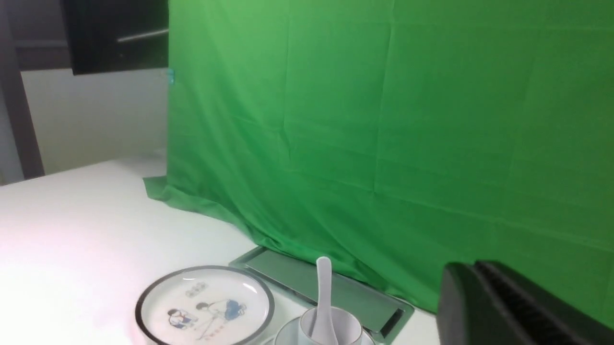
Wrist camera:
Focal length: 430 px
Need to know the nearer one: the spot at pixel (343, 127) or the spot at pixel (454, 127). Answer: the spot at pixel (454, 127)
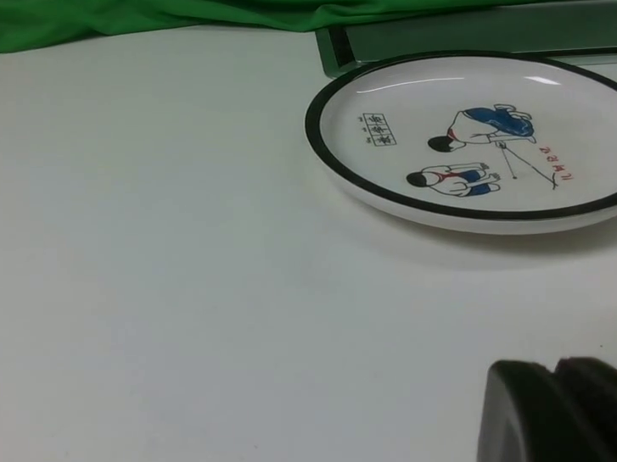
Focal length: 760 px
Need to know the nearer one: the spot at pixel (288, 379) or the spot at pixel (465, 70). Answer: the spot at pixel (288, 379)
